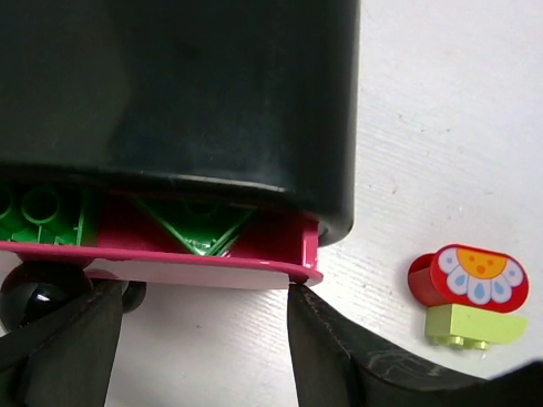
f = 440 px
If something is placed just right of the lime brick located at x=470, y=326 in the picture, is it on the side of the lime brick located at x=470, y=326 that faces the glossy black housing? No
After swapping the red printed brick located at x=470, y=275 with the glossy black housing, is the glossy black housing on the left or right side of the red printed brick located at x=470, y=275, as seen by the camera? Right
